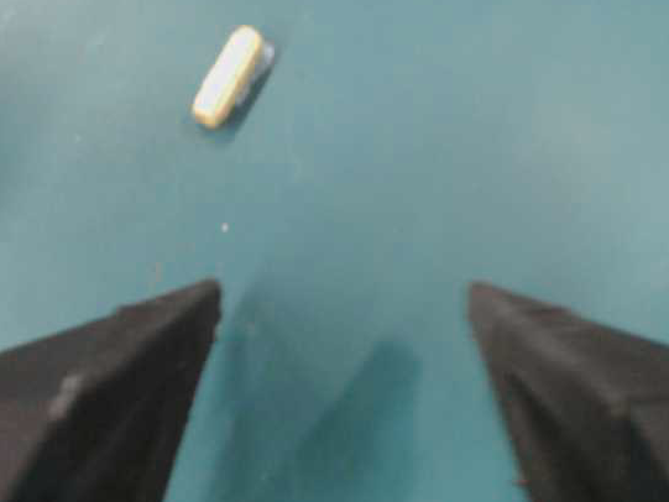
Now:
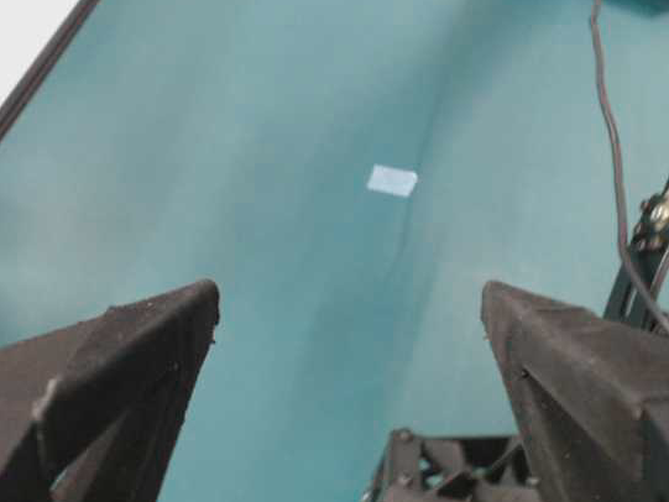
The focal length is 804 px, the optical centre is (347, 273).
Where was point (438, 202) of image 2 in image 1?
out of view
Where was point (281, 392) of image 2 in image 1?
[443, 260]
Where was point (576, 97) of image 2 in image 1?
out of view
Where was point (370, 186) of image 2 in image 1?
out of view
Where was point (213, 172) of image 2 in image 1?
out of view
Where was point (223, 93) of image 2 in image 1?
out of view
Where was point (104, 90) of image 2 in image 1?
out of view
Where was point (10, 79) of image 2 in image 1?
out of view
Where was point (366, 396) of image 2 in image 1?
[610, 290]
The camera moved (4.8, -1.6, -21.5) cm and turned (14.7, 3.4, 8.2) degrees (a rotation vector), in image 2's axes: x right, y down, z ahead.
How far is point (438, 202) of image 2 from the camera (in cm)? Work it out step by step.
In image 1: out of view, so can't triangulate
Depth ≈ 48.1 cm
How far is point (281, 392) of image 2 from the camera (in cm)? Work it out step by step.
In image 1: (443, 260)
Lens distortion: small
Corrected for the turn = (443, 260) rotated by (-14.7, -3.4, -8.2) degrees = (409, 458)
Parallax in x = 409 - 281 = 128 px
Pixels from centre = 409 - 347 = 62 px
Depth = (focal length × move right - pixels from centre × move ahead) / parallax = (804 × 4.8 - 62 × (-21.5)) / 128 = (3859.2 - (-1333)) / 128 = 5192.2 / 128 = 40.6 cm
